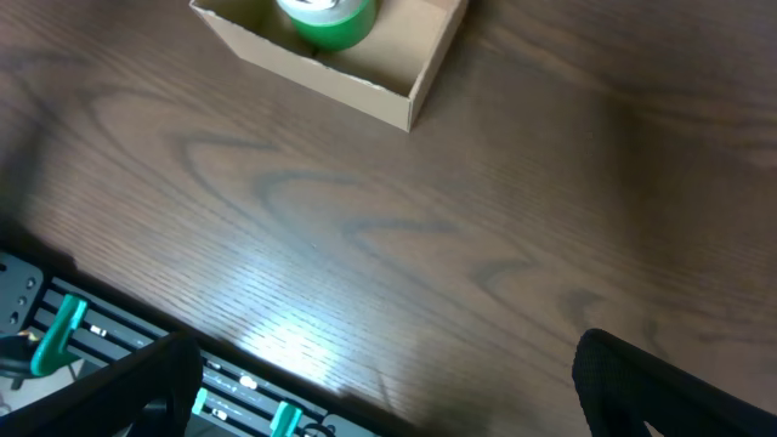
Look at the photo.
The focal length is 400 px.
Operator: What's the planar correction from the current tool axis to the box seen at (x=376, y=62)? Measure in centimeters. Digits only. Count right and up as positive.
Robot: -1.1, +4.8
Operator: Given the gripper's current pointing direction, how far ahead of the fingertips is the box seen at (x=376, y=62)? Measure in centimeters. Digits only.
Robot: 35.0
